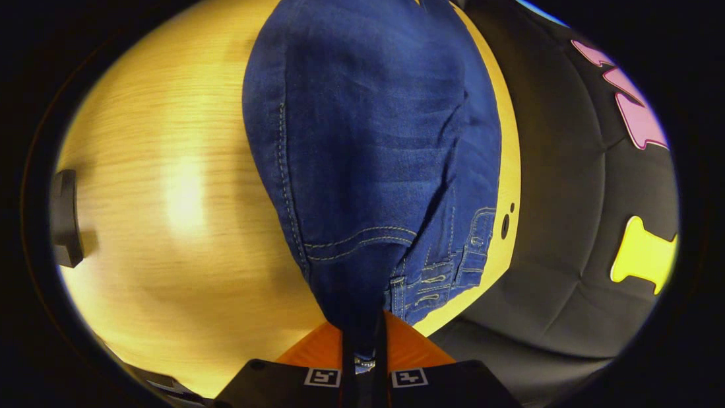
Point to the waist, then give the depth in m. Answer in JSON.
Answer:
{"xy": [367, 292], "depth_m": 0.120}

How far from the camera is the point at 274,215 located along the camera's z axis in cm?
9.8

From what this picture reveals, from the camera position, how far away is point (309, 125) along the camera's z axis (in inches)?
3.84

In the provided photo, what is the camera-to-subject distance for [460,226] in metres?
0.190

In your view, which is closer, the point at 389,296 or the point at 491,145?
the point at 389,296

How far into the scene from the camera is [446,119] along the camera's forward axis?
15.7cm

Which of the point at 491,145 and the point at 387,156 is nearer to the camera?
the point at 387,156

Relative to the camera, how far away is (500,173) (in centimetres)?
28.0

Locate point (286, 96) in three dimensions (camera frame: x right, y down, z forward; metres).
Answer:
(-0.037, -0.061, 0.088)

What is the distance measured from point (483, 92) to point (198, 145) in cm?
33.6

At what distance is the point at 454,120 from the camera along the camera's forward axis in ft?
0.540

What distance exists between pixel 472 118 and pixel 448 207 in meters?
0.129

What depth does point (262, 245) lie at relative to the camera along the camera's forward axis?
95mm

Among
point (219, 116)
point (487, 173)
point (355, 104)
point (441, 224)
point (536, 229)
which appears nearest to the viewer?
point (219, 116)

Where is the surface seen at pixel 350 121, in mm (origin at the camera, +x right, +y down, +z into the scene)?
(-7, -52, 110)

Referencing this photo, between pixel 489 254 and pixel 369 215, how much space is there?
0.927 ft

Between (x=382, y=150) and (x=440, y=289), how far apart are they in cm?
15.1

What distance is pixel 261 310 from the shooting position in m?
0.092
